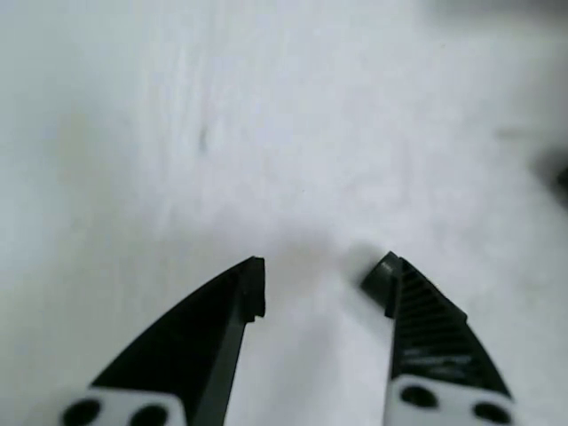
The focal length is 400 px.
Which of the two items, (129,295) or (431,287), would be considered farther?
(129,295)

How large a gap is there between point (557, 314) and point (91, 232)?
0.608ft

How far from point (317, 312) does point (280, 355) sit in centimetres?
2.2

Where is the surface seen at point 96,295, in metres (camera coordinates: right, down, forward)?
(-0.078, 0.034, 0.168)

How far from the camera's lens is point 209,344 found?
92mm

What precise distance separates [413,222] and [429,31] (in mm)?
82

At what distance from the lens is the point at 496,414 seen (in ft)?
0.234

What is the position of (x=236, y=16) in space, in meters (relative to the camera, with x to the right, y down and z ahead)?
(-0.022, -0.090, 0.184)

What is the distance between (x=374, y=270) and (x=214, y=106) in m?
0.098

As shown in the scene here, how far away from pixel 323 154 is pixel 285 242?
0.040 m

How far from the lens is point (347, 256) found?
0.157m

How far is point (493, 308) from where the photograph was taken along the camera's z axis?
0.147 metres

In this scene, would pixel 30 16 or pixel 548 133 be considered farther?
pixel 30 16

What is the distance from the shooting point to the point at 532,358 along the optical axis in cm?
14.2

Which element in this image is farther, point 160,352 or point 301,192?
point 301,192

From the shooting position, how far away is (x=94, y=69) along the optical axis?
18.8 centimetres

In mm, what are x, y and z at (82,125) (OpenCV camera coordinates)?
(-92, -40, 184)

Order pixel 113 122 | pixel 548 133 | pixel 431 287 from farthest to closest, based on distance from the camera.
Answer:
pixel 113 122 > pixel 548 133 > pixel 431 287

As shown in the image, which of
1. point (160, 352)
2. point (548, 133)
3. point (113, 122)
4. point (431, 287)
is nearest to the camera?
point (160, 352)

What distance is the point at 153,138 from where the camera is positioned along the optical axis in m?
0.178

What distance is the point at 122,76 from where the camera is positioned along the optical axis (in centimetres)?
18.6

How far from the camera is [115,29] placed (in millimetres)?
191

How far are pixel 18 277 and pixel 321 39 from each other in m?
0.167
